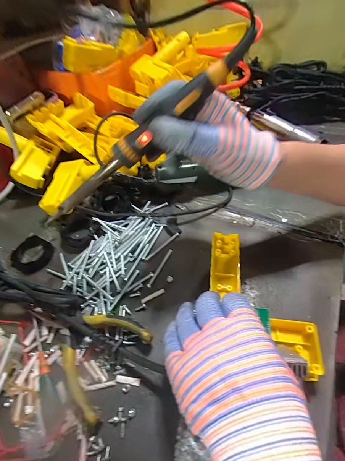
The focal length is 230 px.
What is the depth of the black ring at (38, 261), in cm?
34.5
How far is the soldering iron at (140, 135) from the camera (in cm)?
21.1
